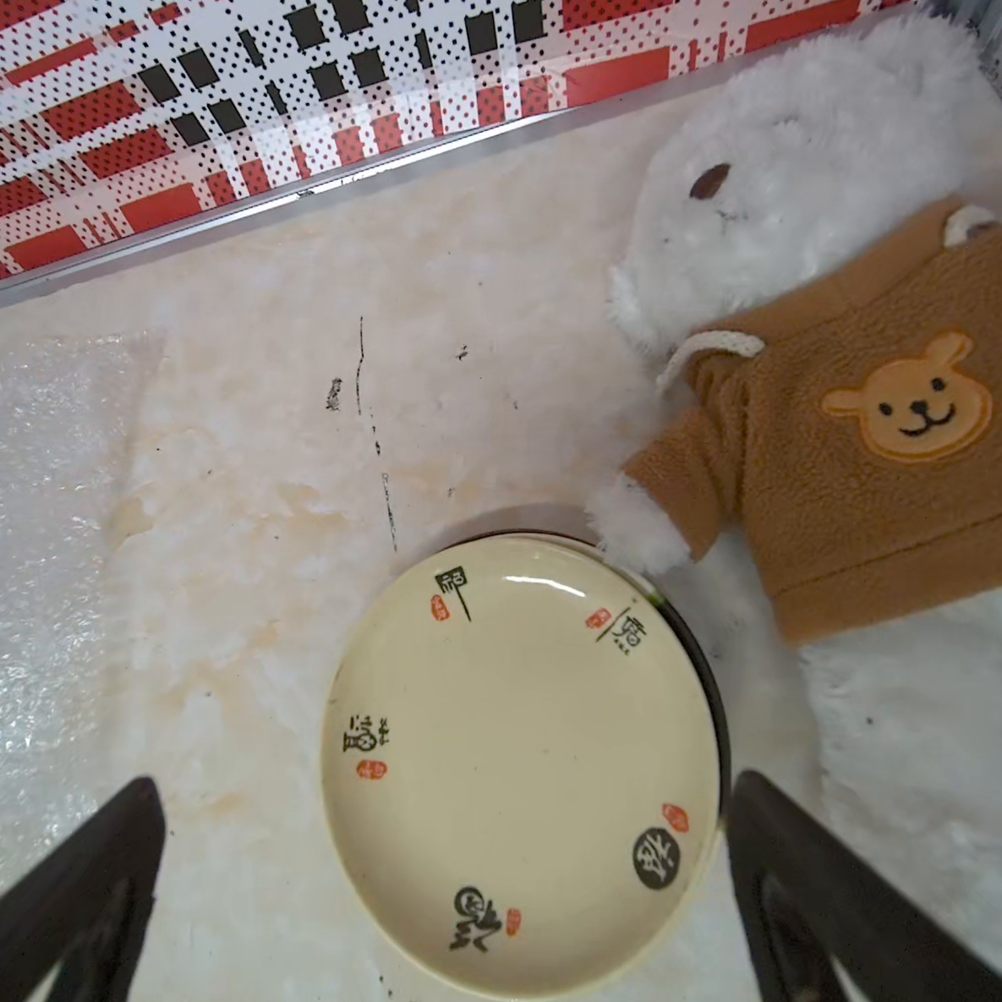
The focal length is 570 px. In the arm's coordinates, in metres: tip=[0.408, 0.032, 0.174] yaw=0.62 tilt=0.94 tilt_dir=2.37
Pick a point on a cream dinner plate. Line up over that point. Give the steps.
Cream dinner plate: pixel (522, 728)
Where the gripper would land: (519, 804)
Error right in the picture ≈ 0.003 m
Error up in the picture ≈ 0.028 m
Picture right, in the arm's axes = (cos(yaw), sin(yaw)) = (cos(0.62), sin(0.62)) = (0.814, 0.581)
Picture up, in the arm's axes = (-sin(yaw), cos(yaw)) = (-0.581, 0.814)
Move = error right × picture right + error up × picture up = 0.003 × (0.814, 0.581) + 0.028 × (-0.581, 0.814) = (-0.014, 0.025) m
Goal = tip + move = (0.408, 0.032) + (-0.014, 0.025) = (0.394, 0.057) m
Length of the move = √((-0.014)² + 0.025²) = 0.029 m
Lined up already (within 0.02 m)? 0.029 ≥ 0.02, so no
